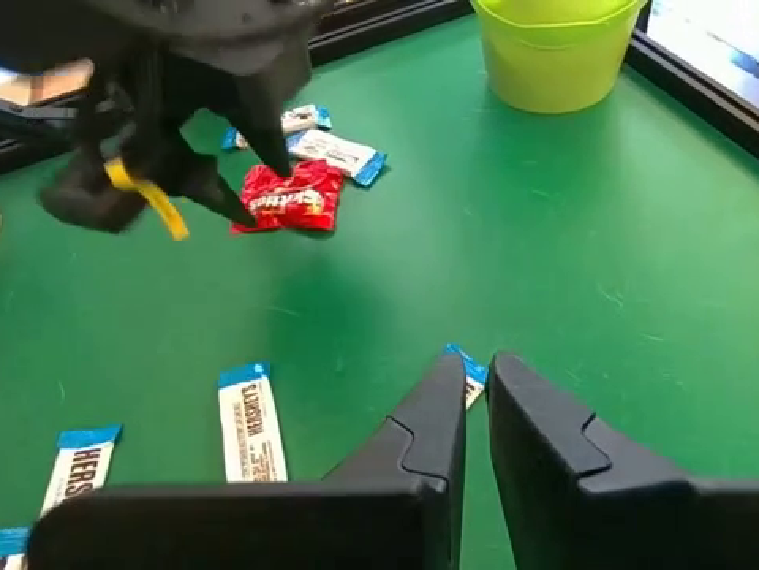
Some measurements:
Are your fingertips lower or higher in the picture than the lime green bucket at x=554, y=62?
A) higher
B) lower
B
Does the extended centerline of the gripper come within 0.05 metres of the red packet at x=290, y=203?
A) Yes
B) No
B
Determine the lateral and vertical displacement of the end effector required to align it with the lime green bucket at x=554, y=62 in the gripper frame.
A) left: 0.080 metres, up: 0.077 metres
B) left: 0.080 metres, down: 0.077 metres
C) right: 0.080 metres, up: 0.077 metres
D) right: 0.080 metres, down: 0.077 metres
C
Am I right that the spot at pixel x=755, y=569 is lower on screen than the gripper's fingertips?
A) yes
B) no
A
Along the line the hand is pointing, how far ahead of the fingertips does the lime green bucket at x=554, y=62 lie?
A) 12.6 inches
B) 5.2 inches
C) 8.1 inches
A
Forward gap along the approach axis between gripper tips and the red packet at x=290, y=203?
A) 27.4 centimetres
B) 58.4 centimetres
A
